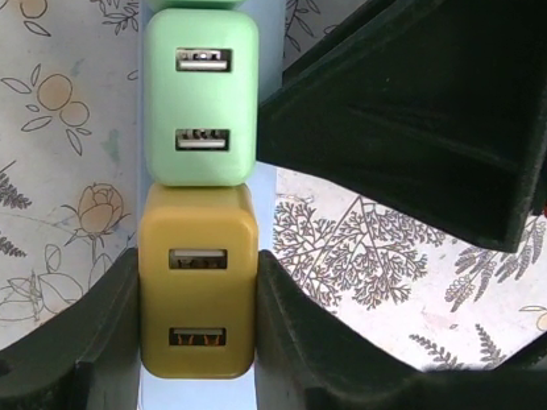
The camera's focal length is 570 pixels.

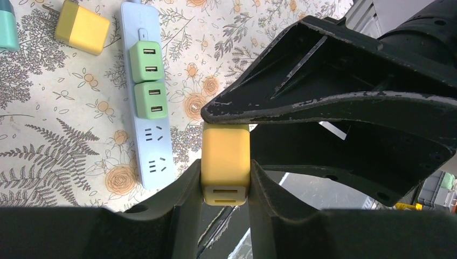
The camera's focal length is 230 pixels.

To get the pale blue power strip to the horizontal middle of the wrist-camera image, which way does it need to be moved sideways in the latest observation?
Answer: Right
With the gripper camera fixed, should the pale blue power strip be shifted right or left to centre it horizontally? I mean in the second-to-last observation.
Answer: Right
